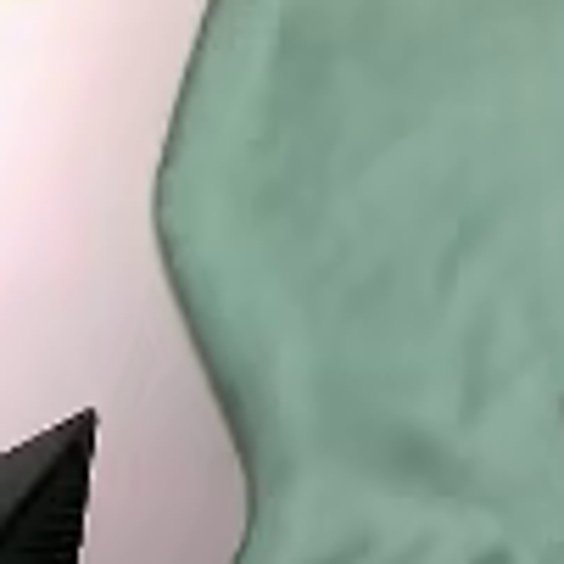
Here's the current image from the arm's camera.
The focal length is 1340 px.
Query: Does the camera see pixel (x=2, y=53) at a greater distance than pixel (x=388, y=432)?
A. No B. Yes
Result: A
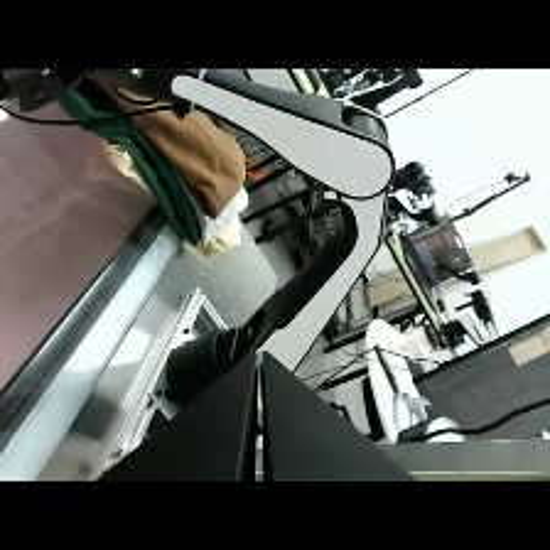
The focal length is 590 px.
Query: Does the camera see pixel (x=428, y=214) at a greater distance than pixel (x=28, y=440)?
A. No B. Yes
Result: B
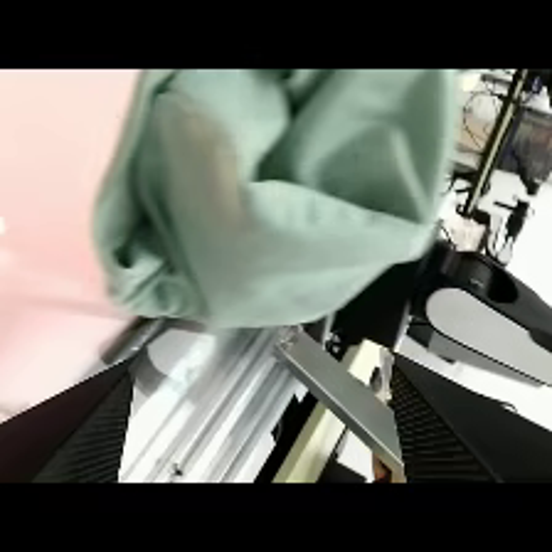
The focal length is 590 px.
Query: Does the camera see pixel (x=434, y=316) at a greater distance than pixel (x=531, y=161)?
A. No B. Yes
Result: A
